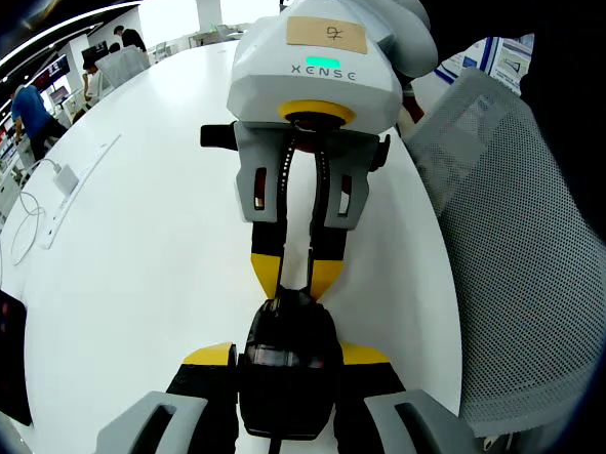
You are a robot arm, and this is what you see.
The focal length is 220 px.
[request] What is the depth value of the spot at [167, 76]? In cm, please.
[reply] It's 58.7 cm away.
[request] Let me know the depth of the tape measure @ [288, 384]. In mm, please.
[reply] The tape measure @ [288, 384] sits about 71 mm away.
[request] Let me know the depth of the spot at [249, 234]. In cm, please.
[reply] The camera is 20.6 cm from the spot at [249, 234].
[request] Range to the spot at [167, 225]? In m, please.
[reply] It's 0.205 m away.
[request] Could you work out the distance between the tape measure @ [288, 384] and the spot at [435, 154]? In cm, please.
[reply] Approximately 36.0 cm.
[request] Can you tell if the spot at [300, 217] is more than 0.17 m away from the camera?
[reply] yes
